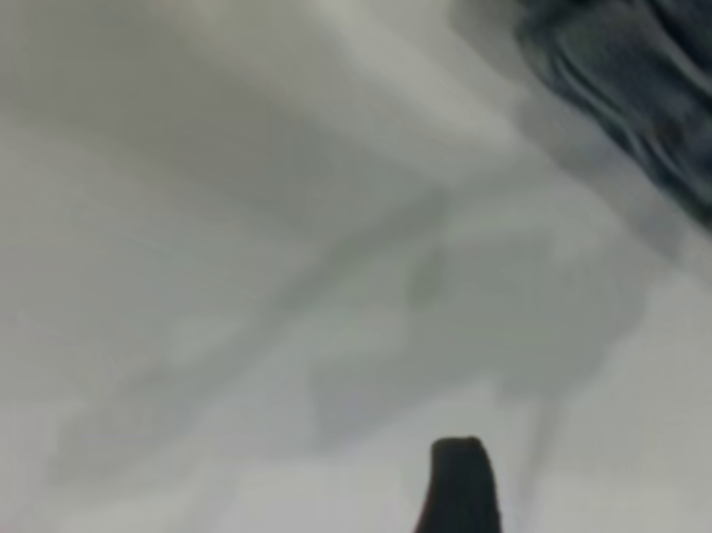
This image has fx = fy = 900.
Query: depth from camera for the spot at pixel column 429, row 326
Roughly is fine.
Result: Maybe 0.15m.
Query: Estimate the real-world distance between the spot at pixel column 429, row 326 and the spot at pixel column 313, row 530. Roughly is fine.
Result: Estimated: 0.04m.
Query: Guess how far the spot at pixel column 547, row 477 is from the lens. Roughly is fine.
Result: It's 0.16m away.
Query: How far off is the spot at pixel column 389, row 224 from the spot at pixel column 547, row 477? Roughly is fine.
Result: About 0.06m.
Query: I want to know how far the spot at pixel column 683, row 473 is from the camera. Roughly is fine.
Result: 0.17m, roughly.
